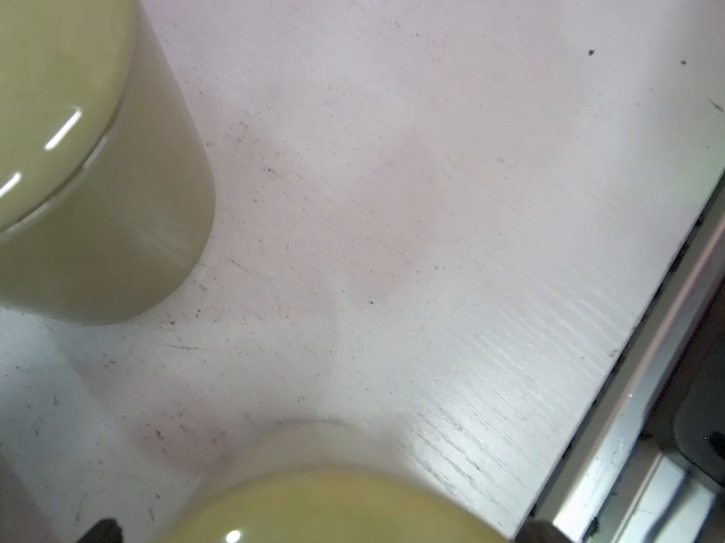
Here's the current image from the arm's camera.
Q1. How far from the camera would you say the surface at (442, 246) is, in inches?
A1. 6.6

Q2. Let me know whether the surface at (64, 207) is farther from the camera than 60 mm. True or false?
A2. true

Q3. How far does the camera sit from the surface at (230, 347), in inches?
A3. 5.9

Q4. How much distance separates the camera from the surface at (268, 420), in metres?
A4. 0.147

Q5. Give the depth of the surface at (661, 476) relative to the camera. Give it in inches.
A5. 6.3

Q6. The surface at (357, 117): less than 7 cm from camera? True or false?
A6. false

